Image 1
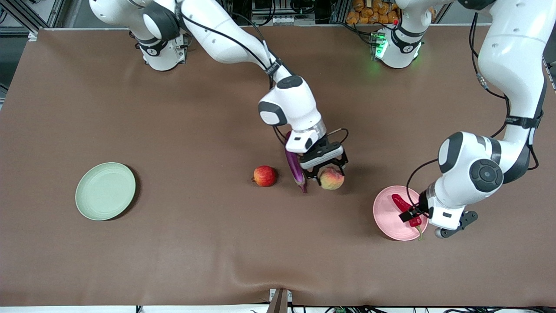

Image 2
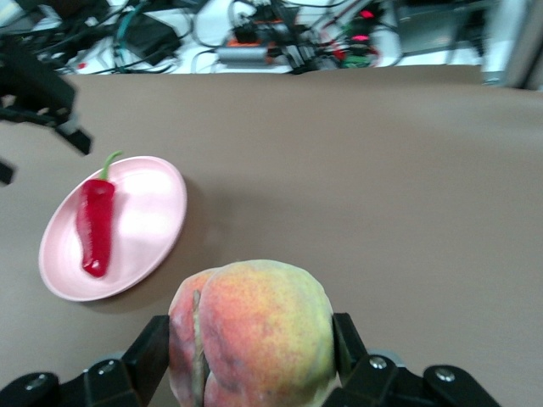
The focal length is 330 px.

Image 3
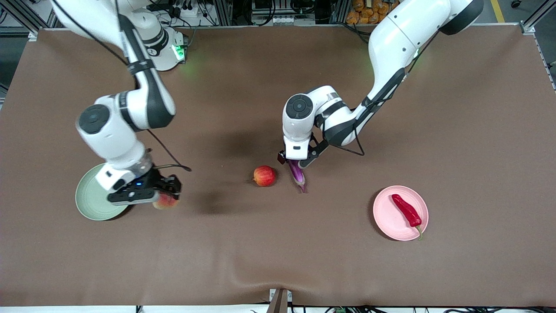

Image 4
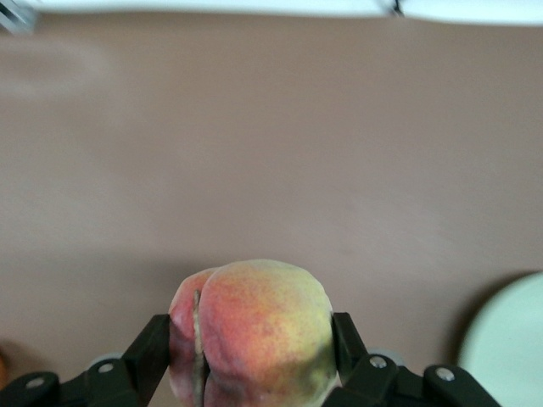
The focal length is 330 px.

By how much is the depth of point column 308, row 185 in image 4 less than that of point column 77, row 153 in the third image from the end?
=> 18.1 centimetres
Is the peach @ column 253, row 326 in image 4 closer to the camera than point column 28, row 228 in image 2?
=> yep
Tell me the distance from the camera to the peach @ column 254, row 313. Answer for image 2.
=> around 12.3 centimetres
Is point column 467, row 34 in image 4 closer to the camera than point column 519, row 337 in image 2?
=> nope
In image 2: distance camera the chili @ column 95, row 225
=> around 40.2 centimetres
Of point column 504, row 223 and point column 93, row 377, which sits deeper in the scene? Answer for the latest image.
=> point column 504, row 223
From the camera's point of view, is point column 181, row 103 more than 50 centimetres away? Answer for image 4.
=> nope
